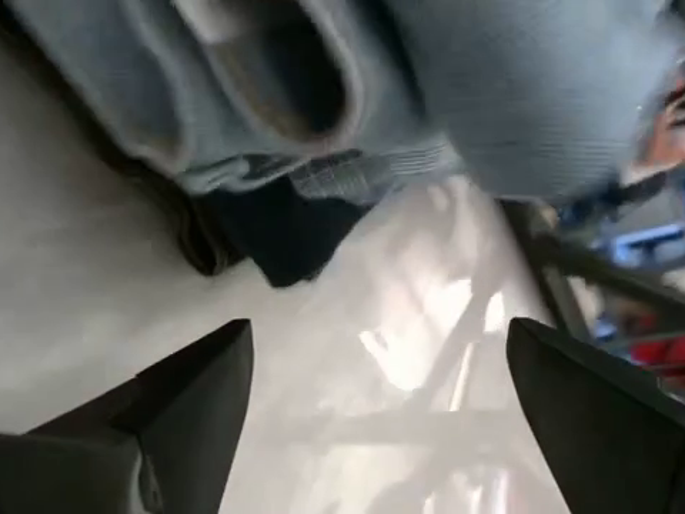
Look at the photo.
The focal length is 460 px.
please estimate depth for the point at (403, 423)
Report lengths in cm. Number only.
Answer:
22.4
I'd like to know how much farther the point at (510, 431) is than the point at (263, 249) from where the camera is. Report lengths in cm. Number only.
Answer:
18.6
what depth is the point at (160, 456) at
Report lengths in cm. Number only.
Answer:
6.4
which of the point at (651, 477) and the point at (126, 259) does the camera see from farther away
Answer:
point at (126, 259)
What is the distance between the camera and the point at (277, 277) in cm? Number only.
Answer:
14.8
